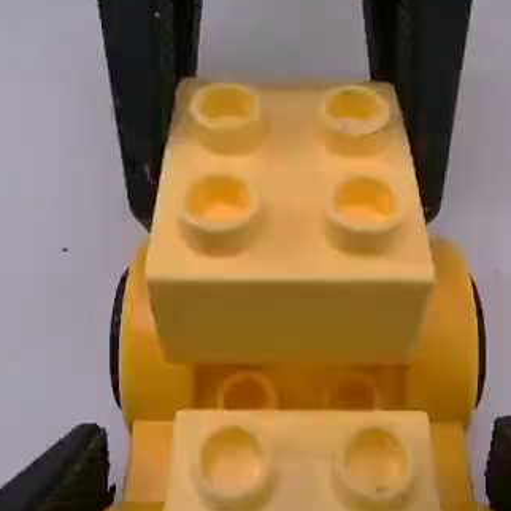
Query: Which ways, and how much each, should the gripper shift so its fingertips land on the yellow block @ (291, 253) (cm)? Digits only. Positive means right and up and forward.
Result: -0.2, +4.0, -0.8
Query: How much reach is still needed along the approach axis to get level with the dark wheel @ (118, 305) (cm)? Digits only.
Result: 1.3
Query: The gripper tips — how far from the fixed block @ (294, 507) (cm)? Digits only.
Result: 2.7
